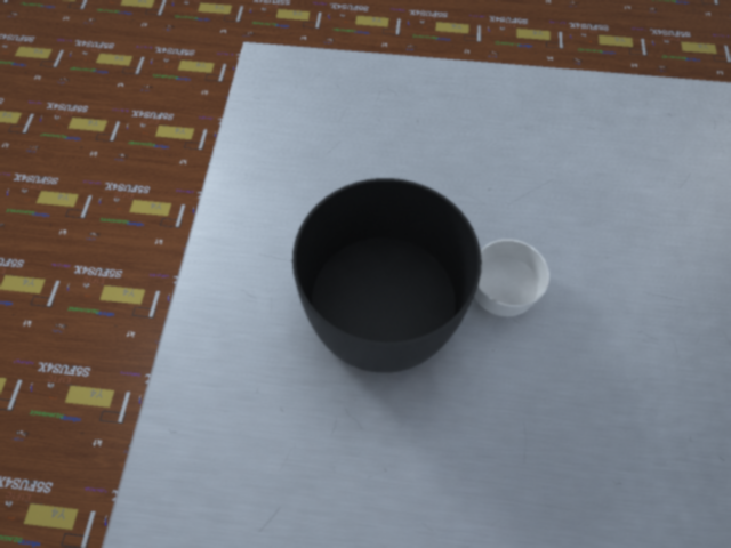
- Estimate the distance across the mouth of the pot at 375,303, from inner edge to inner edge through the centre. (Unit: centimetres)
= 11
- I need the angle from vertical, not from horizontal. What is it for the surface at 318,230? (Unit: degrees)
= 2
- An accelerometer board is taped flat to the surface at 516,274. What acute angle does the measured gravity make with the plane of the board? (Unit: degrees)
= 90
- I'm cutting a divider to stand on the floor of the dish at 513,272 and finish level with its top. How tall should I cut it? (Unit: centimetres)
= 2
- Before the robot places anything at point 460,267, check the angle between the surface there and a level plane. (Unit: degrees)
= 85
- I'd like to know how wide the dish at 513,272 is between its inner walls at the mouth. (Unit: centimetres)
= 5
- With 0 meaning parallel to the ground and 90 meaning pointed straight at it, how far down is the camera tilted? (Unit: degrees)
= 64
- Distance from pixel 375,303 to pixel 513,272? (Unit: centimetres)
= 10
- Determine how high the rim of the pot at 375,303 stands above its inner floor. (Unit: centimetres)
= 7
